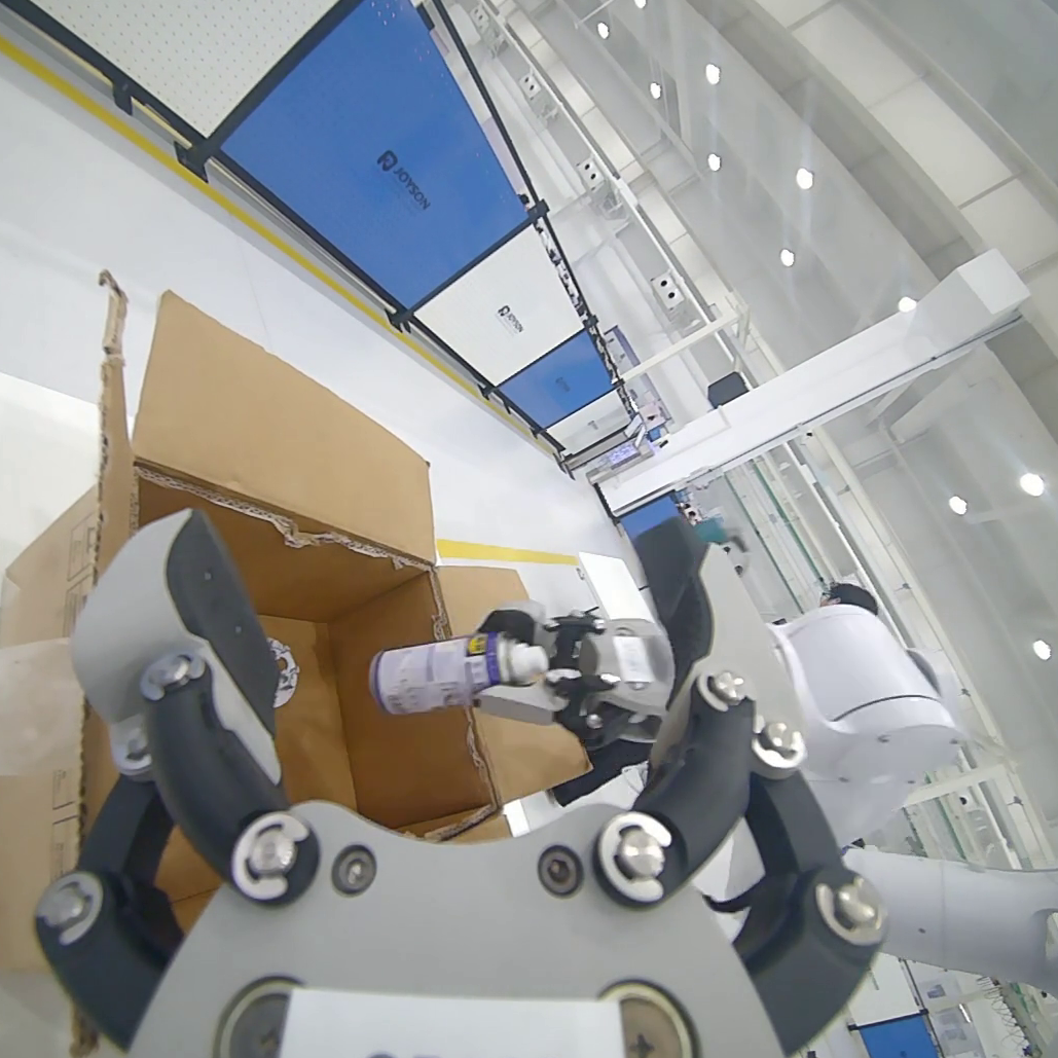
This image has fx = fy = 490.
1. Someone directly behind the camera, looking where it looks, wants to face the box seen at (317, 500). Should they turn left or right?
left
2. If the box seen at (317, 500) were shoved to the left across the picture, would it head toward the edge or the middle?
the edge
